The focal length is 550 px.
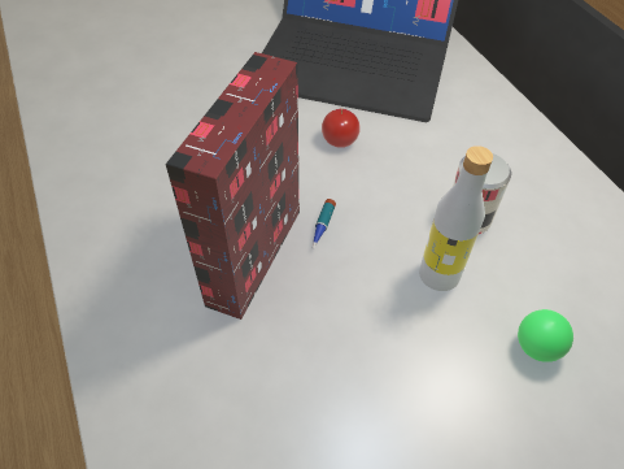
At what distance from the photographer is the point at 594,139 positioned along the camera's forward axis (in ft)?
3.488

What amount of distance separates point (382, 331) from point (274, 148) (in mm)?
279

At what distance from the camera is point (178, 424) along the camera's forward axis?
2.144ft

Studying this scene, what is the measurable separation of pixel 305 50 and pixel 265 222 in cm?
53.9

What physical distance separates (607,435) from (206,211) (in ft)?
1.775

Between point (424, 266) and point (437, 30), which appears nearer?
point (424, 266)

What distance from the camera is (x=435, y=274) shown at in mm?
752

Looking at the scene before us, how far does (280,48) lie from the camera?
1124 millimetres

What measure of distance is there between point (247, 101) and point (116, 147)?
432 millimetres

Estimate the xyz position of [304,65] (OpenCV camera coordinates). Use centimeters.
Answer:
(-1.5, -32.7, 108.9)

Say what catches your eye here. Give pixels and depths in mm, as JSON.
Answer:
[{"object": "laptop", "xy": [370, 24], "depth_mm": 1159}, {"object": "box", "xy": [240, 182], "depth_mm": 599}]

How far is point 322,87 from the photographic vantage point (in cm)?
104.6

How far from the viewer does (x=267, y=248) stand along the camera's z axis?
76.3 centimetres

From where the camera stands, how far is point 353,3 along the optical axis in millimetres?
1156

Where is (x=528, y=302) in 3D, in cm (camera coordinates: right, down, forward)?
(30.5, 9.5, 76.5)

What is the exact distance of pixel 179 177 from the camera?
556 millimetres
